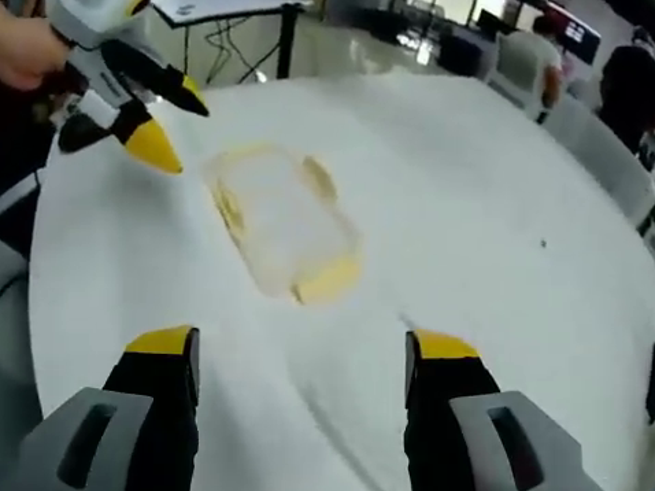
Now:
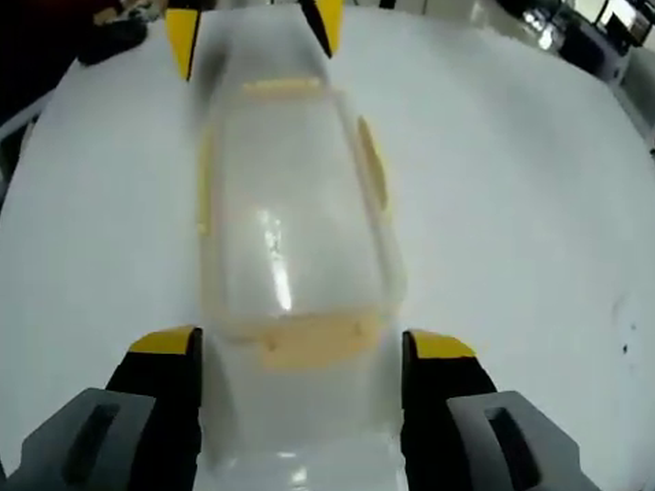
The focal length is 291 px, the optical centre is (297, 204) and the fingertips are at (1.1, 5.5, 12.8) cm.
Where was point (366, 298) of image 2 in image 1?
[340, 251]
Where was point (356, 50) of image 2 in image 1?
[274, 118]
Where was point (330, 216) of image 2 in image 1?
[303, 215]
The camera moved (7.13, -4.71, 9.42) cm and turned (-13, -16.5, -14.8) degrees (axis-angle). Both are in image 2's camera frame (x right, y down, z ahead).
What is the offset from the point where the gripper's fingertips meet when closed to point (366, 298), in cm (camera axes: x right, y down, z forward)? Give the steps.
Same point in image 1: (340, 251)
Lens distortion: small
With the camera's turn undone = (340, 251) rotated by (13, 16.5, 14.8) degrees = (424, 207)
Parallax in y = 207 - 298 = -91 px
Pixels from centre = 207 - 204 = 3 px
Depth = (focal length · move down - pixels from centre · move ahead) / parallax = (291 · (-4.71) - 3 · 9.42) / (-91) = (-1370.61 - 28.26) / (-91) = -1398.87 / (-91) = 15.4 cm
Right of the camera ≈ 3.9 cm
Down from the camera ≈ 5.2 cm
From the fingertips = (right, down, depth) - fingertips = (3.9, 5.2, 15.4) - (1.1, 5.5, 12.8) = (2.8, -0.3, 2.6) cm
Is that point where the fingertips would close? no
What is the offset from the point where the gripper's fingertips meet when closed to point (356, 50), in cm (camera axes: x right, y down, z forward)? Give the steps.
Same point in image 1: (274, 118)
Lens distortion: too large to triangulate
Depth ≈ 26.6 cm
Right of the camera ≈ 6.1 cm
Down from the camera ≈ -16.0 cm
From the fingertips = (right, down, depth) - fingertips = (6.1, -16.0, 26.6) - (1.1, 5.5, 12.8) = (5.0, -21.5, 13.8) cm
Is that point where the fingertips would close? no
